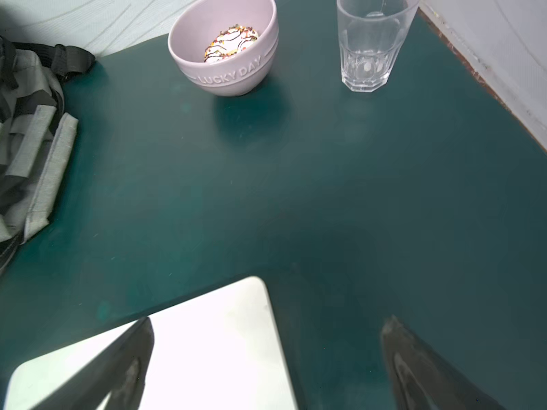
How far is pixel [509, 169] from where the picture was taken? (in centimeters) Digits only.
21.2

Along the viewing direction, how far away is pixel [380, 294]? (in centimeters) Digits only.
17.9

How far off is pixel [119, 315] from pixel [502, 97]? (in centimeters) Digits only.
42.9

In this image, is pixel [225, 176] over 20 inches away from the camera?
No.

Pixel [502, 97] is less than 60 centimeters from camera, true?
Yes.

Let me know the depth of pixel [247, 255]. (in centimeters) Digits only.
20.2

